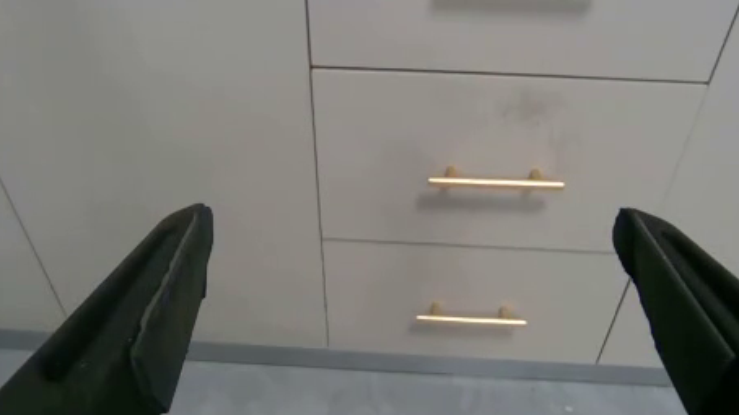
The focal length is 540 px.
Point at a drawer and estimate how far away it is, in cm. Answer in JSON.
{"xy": [407, 13], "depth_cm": 50.0}
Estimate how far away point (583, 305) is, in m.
0.711
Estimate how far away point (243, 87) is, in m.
0.552
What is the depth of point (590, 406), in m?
0.813
